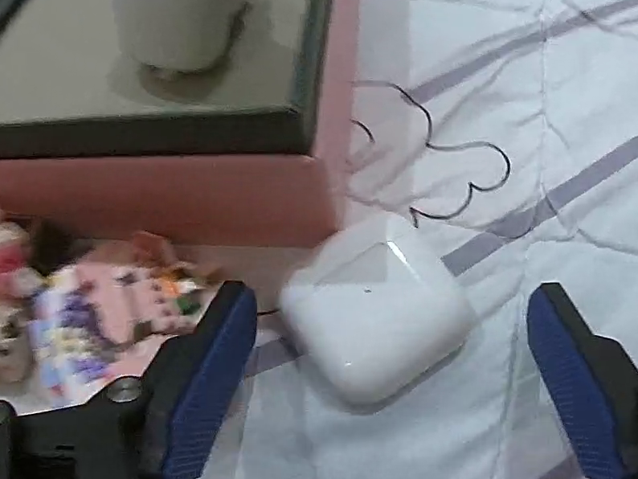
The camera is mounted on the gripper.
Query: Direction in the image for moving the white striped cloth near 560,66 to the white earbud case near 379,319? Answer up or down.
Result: down
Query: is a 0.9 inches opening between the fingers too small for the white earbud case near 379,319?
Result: yes
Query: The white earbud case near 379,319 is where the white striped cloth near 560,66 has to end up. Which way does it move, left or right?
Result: left
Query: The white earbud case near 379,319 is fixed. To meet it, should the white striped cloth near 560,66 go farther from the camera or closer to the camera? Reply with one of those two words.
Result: closer
